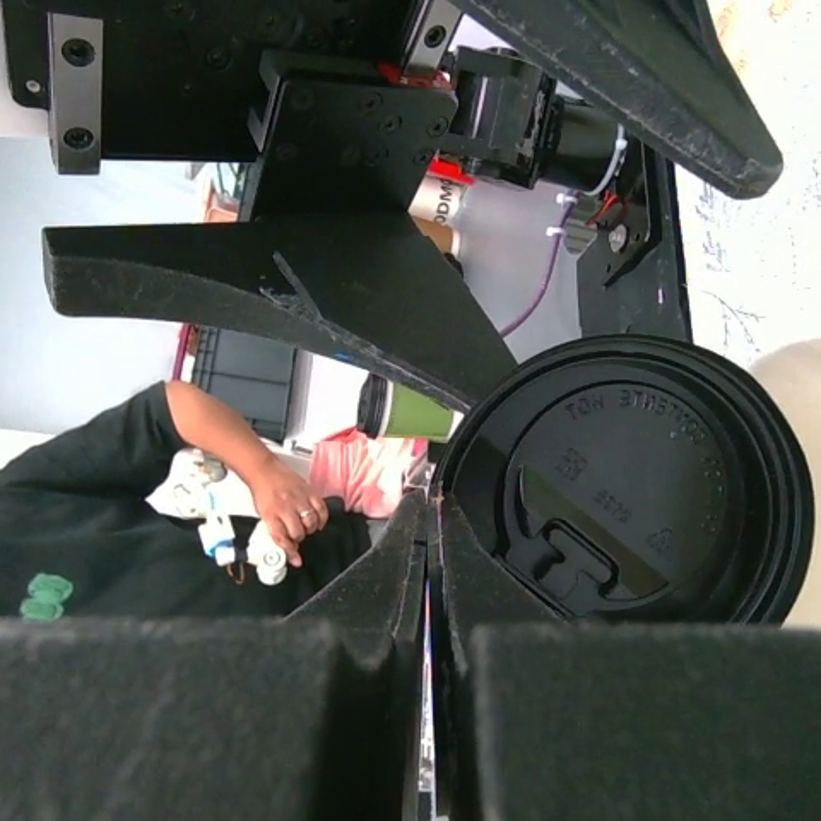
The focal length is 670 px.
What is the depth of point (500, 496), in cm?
15.1
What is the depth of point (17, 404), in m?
2.375
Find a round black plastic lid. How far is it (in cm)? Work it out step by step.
Location: (631, 474)
Edge pixels: (438, 474), (809, 481)
Span in pixels = sqrt((809 - 438)^2 + (481 - 474)^2) = 371 px
Actual span: about 7.9 cm
Depth = focal length * actual span / span in pixels = 670 * 7.9 / 371 = 14.3 cm
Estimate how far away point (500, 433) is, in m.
0.150
